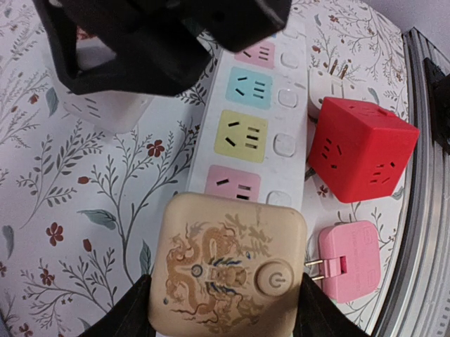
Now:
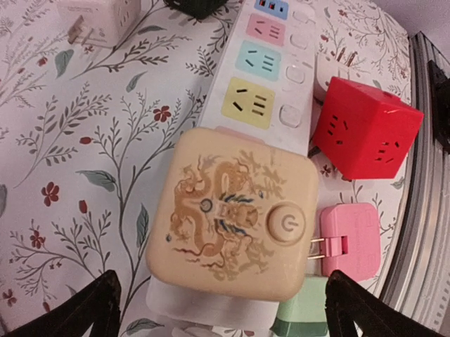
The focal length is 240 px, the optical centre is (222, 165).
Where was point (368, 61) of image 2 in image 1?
[362, 68]
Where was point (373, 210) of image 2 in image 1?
[372, 226]
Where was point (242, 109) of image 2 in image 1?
[235, 144]
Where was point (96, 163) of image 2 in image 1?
[96, 202]
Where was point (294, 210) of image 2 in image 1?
[281, 267]
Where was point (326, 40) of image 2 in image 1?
[318, 51]
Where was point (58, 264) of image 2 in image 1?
[69, 299]
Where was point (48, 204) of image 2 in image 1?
[53, 244]
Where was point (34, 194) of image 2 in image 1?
[39, 234]
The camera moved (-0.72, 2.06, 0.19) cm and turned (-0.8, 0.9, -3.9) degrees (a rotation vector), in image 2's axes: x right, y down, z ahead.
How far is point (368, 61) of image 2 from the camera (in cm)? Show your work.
Match in image 1: (362, 68)
Lens distortion: too large to triangulate
Depth ≈ 25.4 cm
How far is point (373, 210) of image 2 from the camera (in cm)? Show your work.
Match in image 1: (372, 226)
Lens distortion: too large to triangulate
Depth ≈ 17.3 cm
